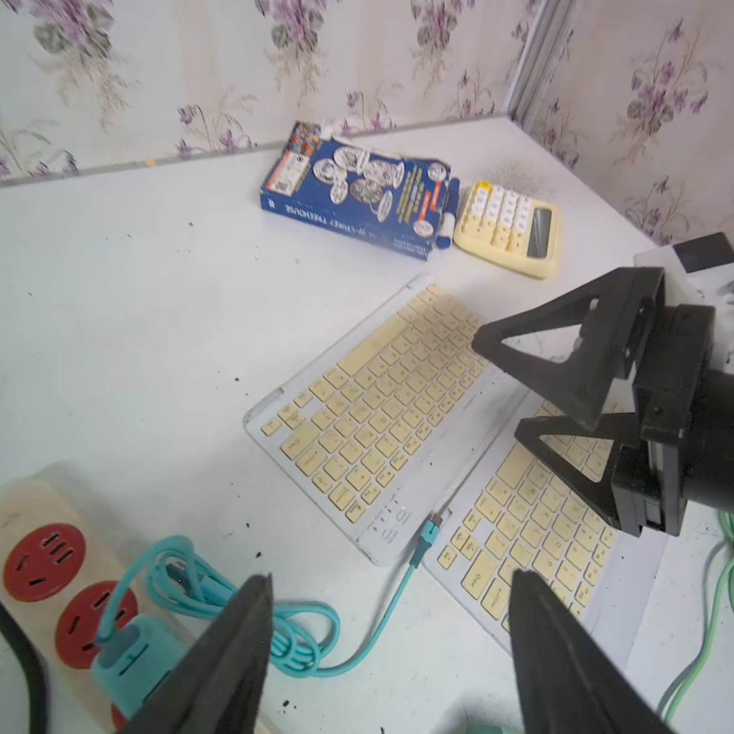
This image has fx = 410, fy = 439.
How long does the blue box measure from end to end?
19.6 centimeters.
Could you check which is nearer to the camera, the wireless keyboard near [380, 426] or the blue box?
The wireless keyboard.
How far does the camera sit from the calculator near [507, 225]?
49.4 centimeters.
